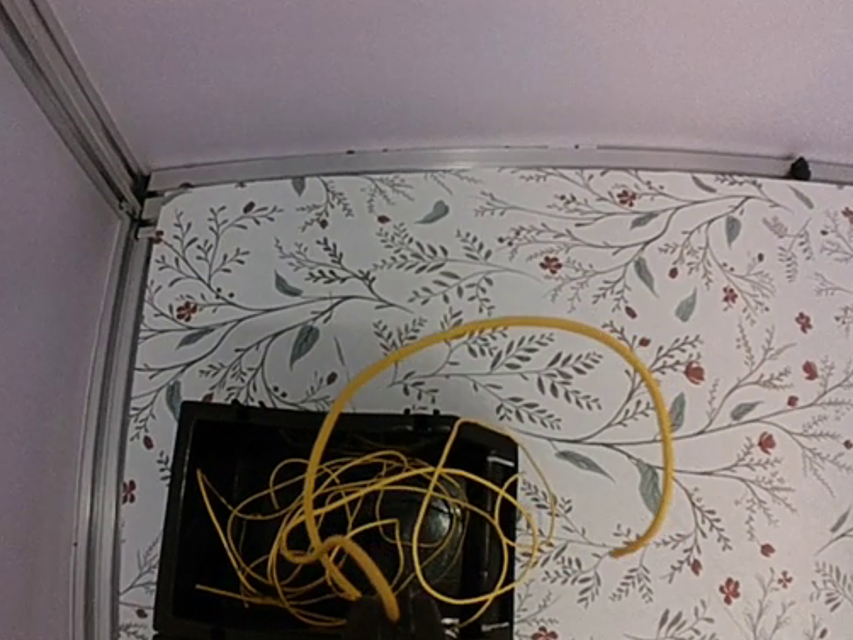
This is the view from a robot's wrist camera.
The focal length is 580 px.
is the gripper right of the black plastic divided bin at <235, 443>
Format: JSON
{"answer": true}
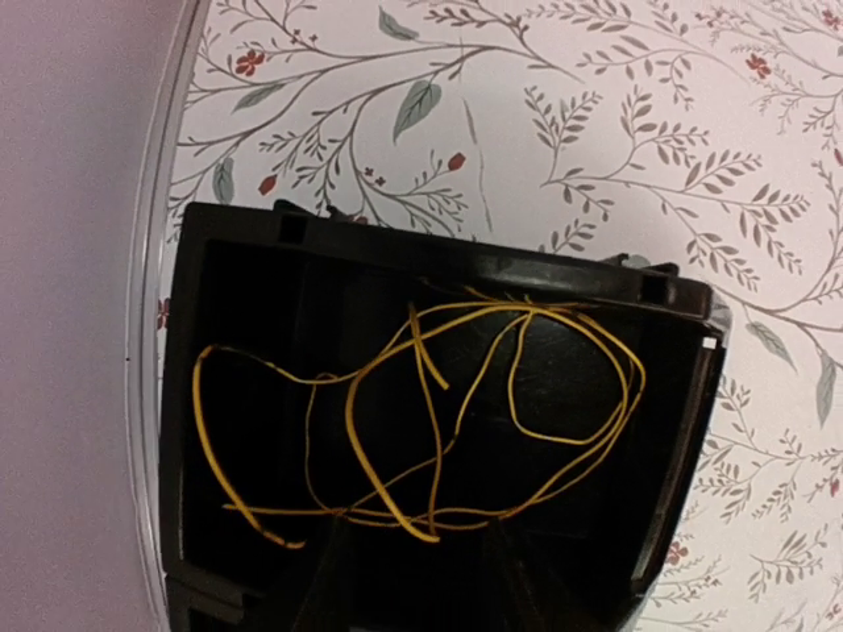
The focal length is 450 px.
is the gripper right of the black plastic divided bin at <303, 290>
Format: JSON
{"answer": true}
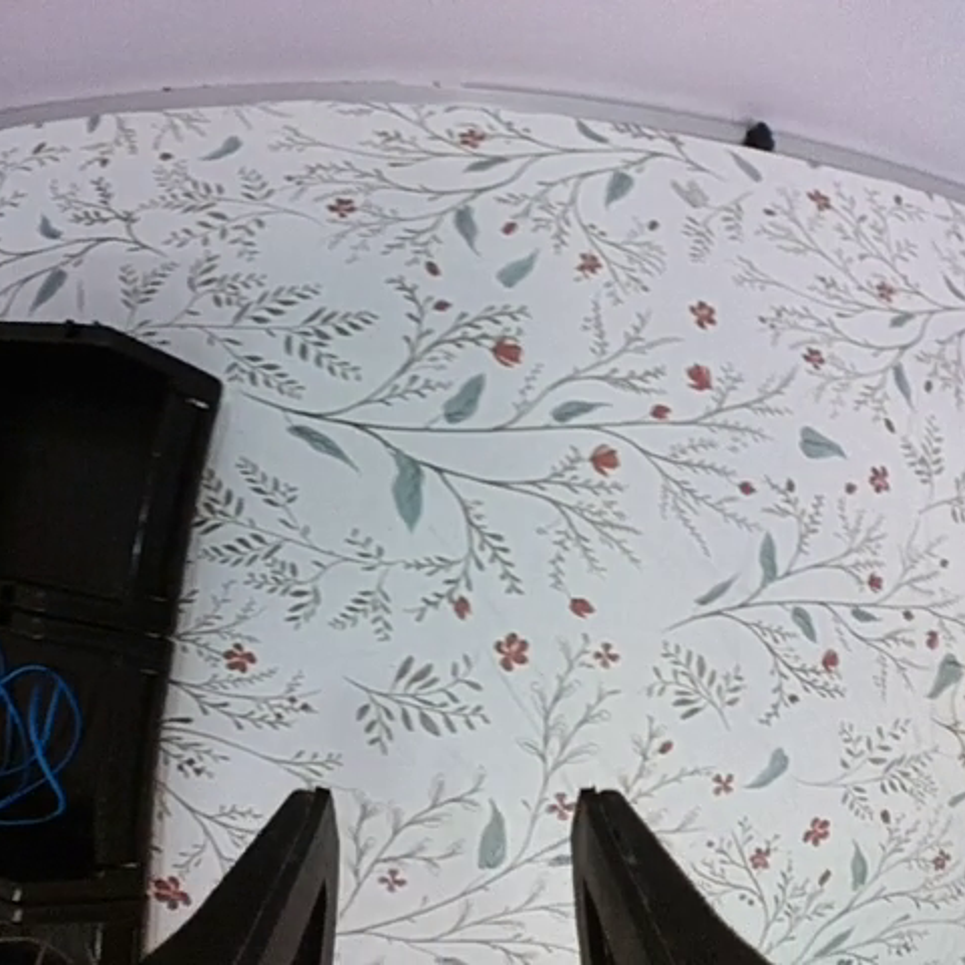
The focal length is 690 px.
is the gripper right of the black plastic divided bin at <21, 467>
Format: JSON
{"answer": true}
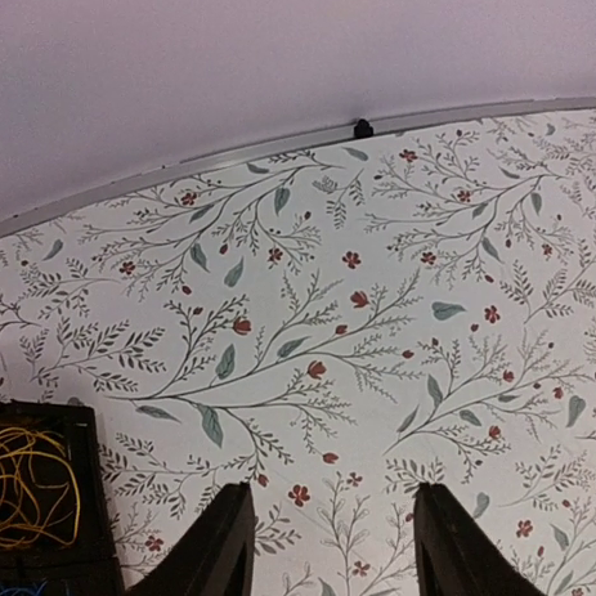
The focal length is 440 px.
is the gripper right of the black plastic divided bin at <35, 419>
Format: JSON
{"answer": true}
